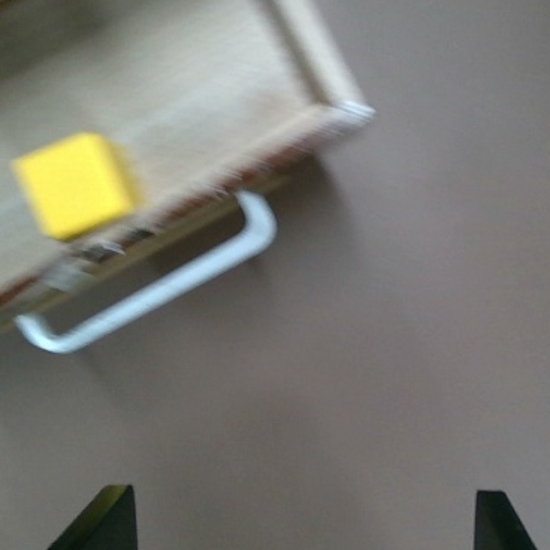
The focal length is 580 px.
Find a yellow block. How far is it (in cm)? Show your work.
Position in the image: (78, 183)
Opposite edges: (30, 204), (125, 164)
Span in the image = √((125 − 30)² + (204 − 164)²) = 103 px
Physical span ≈ 6.0 cm
Depth = focal length × physical span / span in the image = 580 × 6.0 / 103 = 33.8 cm
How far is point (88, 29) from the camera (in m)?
0.371
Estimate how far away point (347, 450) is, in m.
0.522
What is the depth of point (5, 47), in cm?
36.9
